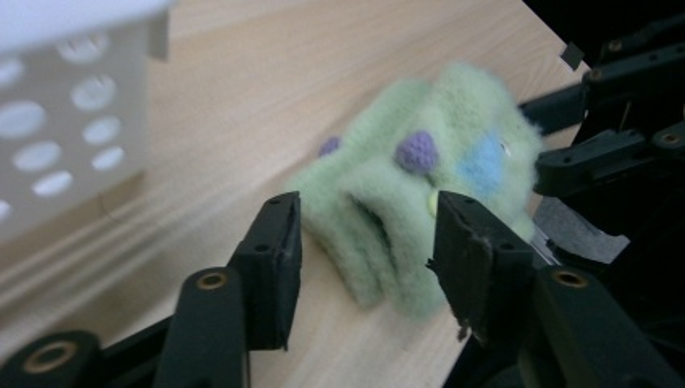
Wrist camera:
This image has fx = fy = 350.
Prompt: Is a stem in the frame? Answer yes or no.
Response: no

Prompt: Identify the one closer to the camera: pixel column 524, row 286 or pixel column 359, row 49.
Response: pixel column 524, row 286

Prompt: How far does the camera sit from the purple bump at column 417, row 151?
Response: 130 mm

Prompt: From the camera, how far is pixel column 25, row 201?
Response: 92 mm

